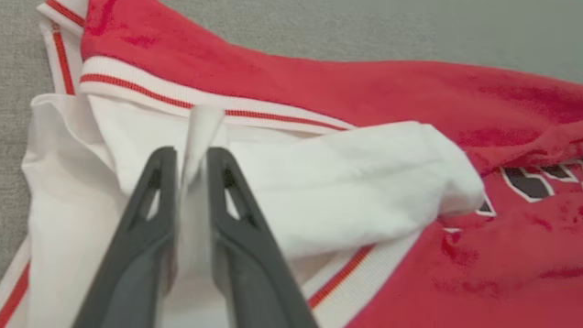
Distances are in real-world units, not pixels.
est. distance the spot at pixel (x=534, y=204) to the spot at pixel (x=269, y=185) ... 5.6 in
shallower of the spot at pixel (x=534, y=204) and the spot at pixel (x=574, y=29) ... the spot at pixel (x=534, y=204)
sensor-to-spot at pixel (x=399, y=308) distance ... 6.6 in
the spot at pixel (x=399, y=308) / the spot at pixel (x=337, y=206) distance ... 1.7 in
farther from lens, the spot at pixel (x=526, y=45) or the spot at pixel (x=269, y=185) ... the spot at pixel (x=526, y=45)
